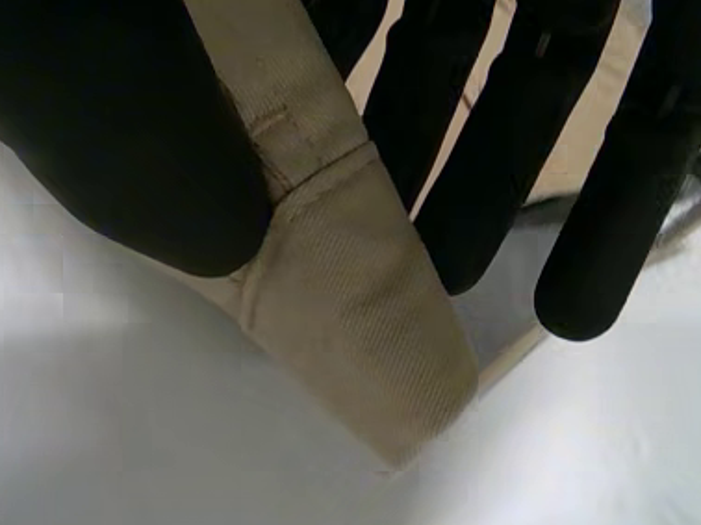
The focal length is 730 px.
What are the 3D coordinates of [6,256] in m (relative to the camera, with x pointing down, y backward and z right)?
(-0.001, -0.153, -0.072)

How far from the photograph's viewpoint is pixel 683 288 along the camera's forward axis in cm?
37.0

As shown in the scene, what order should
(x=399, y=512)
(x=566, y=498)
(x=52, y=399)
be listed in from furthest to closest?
(x=566, y=498), (x=399, y=512), (x=52, y=399)

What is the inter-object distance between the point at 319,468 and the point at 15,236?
0.276 ft

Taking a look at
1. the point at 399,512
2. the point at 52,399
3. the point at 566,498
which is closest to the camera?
the point at 52,399

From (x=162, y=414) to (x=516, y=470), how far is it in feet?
0.347

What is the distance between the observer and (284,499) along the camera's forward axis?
0.155 meters

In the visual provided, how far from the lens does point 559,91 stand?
0.453ft

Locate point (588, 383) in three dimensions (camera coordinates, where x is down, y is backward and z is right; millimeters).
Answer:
(43, -256, 84)

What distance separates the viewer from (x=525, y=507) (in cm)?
19.7

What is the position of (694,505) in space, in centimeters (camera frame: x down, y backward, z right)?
(8.5, -24.7, 12.0)

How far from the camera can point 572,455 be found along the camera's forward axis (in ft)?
0.734

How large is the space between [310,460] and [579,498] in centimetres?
9.4

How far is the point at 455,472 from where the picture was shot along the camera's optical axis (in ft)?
0.624

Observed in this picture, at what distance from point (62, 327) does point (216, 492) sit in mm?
47

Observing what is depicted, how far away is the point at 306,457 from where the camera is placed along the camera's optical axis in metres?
0.165

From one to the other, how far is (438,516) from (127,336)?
8.6cm

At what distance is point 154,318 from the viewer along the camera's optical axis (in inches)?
6.52

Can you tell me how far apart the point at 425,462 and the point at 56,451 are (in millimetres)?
92

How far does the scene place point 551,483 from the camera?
20.9cm

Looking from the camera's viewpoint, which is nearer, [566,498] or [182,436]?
[182,436]

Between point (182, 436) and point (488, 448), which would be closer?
point (182, 436)
